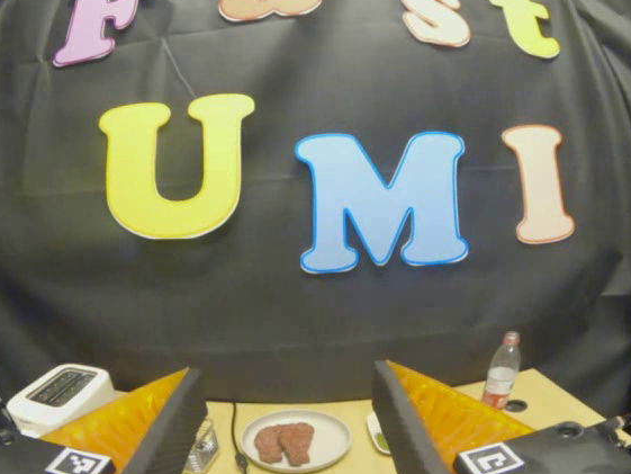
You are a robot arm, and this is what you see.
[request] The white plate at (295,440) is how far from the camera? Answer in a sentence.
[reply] The distance from the camera to the white plate at (295,440) is 59.4 centimeters.
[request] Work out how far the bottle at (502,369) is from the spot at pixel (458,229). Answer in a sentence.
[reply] The distance from the bottle at (502,369) to the spot at pixel (458,229) is 35.7 centimeters.
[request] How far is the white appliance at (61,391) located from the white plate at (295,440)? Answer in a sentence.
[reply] A string stretched from the white appliance at (61,391) to the white plate at (295,440) would measure 45.1 centimeters.
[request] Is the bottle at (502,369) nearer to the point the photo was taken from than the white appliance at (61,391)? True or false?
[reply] False.
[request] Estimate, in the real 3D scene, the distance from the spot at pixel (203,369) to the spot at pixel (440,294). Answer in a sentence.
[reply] The distance of the spot at pixel (203,369) from the spot at pixel (440,294) is about 56.9 centimeters.
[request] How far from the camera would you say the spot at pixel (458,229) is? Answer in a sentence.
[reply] The image puts the spot at pixel (458,229) at a depth of 75.1 centimeters.
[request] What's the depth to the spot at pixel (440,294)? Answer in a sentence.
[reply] By my estimate, the spot at pixel (440,294) is 76.4 centimeters from the camera.
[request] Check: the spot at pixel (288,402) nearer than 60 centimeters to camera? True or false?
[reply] False.
